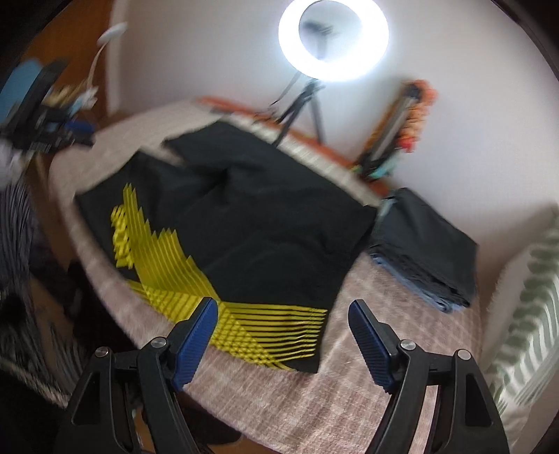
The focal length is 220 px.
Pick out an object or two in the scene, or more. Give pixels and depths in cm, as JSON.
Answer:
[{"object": "pants", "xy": [244, 216], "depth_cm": 32.8}]

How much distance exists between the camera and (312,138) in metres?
0.605

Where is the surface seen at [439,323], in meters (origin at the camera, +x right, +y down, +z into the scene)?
(0.309, 0.157, 0.309)

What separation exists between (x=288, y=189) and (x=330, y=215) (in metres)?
0.091

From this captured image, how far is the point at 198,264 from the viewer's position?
0.872 feet

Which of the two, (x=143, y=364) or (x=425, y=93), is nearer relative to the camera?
(x=143, y=364)

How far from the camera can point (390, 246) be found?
0.327 meters

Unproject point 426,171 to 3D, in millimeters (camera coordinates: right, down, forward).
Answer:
(402, -194, 465)

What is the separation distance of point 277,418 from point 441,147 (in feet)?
2.131

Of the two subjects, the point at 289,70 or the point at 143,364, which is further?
the point at 289,70

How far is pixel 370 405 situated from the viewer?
0.203 meters

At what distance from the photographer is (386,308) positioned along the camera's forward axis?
0.303 meters

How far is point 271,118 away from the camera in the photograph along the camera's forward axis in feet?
2.057

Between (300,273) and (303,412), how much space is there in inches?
7.34

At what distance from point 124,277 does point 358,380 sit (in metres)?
0.335

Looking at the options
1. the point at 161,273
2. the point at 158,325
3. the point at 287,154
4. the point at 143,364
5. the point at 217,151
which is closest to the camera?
the point at 143,364

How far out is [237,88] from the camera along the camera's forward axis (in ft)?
2.031

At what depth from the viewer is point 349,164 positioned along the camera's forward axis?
56.0 cm
